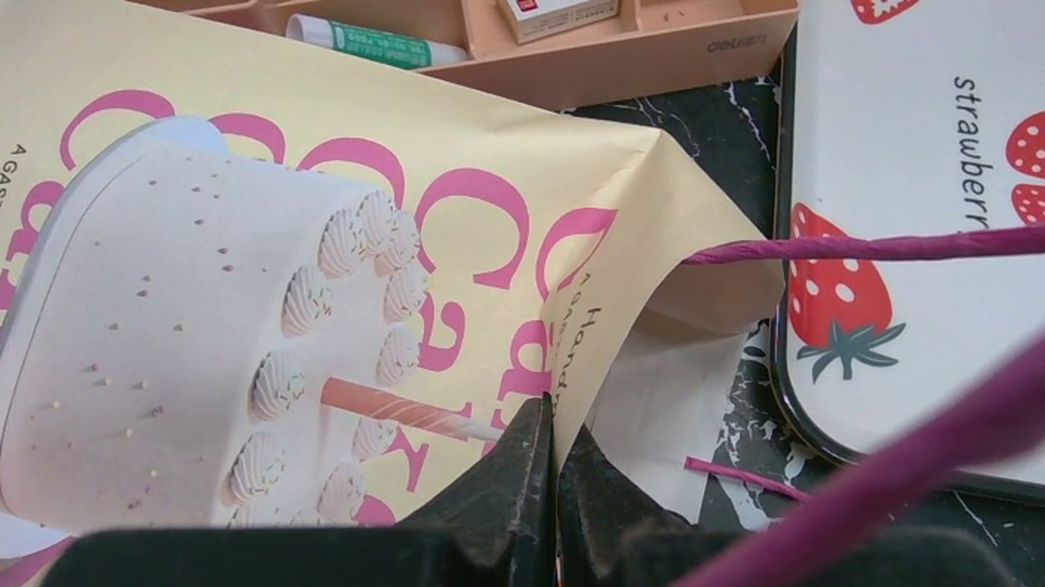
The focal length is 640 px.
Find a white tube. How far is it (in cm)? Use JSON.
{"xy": [395, 49], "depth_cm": 28.0}
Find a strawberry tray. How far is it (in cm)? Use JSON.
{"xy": [989, 104], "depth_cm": 34.0}
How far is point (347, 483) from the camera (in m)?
0.15
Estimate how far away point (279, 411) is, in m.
0.14
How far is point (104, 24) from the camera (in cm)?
19.7
